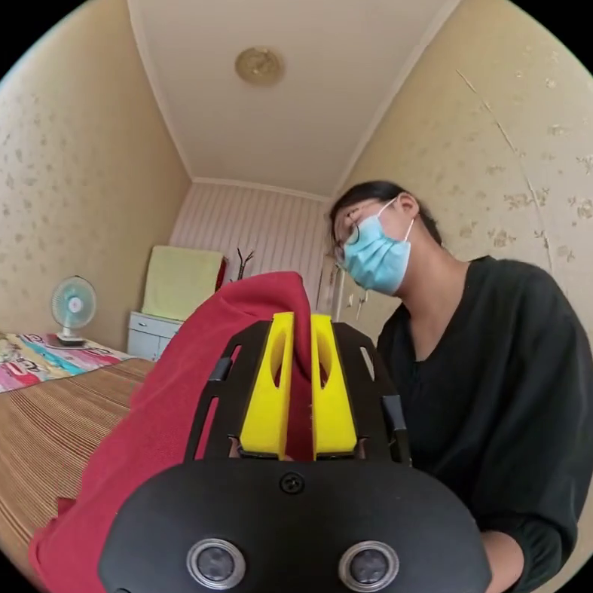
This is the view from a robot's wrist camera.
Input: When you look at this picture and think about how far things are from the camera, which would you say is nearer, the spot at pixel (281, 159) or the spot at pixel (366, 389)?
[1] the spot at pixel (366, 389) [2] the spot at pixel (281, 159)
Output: [1] the spot at pixel (366, 389)
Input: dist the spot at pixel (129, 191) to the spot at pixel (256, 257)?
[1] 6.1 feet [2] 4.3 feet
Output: [1] 6.1 feet
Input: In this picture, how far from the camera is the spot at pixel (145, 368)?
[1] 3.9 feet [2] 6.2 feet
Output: [1] 3.9 feet
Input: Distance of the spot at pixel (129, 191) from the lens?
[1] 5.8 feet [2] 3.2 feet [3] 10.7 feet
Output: [1] 5.8 feet
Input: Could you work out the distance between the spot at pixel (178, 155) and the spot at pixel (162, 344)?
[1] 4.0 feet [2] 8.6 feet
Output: [2] 8.6 feet
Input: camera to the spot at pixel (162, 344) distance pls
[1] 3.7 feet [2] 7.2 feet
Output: [2] 7.2 feet
